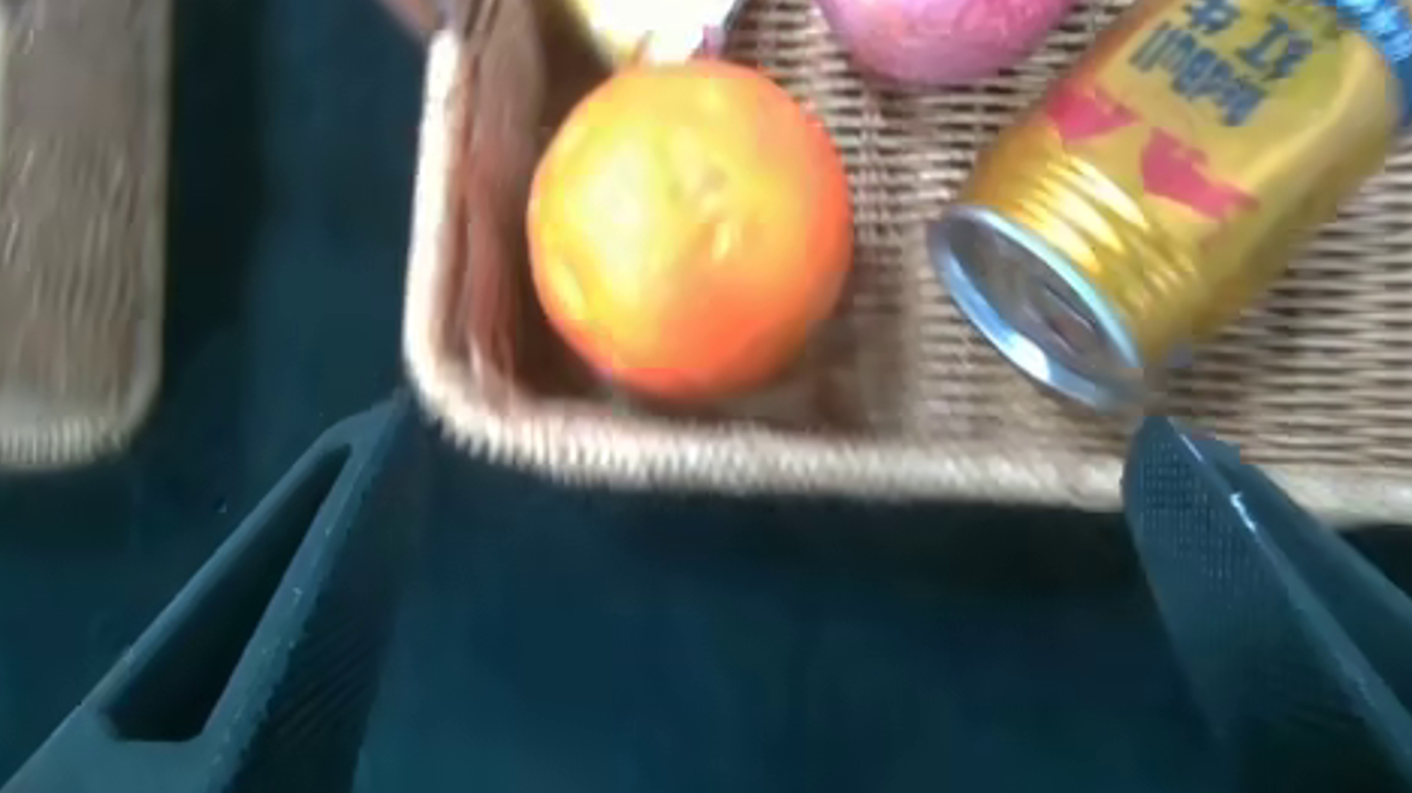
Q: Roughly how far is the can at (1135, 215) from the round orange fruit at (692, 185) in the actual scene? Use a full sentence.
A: The round orange fruit at (692, 185) lies at a distance from the can at (1135, 215) of about 8.6 centimetres.
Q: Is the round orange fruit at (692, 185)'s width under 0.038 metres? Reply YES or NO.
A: NO.
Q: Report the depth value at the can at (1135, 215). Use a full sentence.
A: The depth of the can at (1135, 215) is 18.8 centimetres.
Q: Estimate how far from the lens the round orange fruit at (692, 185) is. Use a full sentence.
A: The camera sees the round orange fruit at (692, 185) at a depth of 18.5 centimetres.
